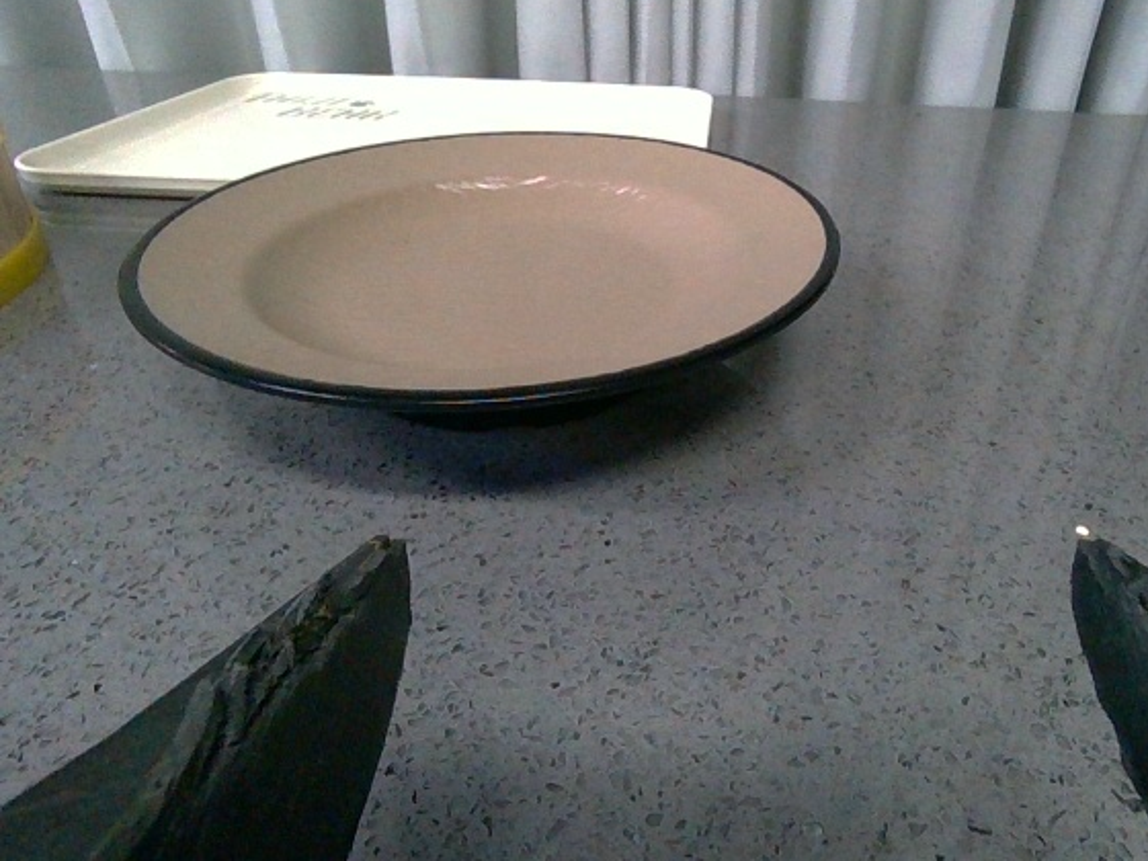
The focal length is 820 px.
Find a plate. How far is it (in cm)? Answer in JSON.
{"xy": [488, 271], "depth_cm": 30.7}
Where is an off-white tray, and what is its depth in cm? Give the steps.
Position in the image: (242, 124)
Opposite edges: (24, 154), (691, 90)
Size in pixels = √((691 - 24)² + (154 - 90)²) = 670 px
Actual size ≈ 43.2 cm
Depth = focal length · actual size / size in pixels = 820 · 43.2 / 670 = 52.9 cm
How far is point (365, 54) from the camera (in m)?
0.73
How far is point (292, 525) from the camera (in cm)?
21.2
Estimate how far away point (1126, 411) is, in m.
0.27
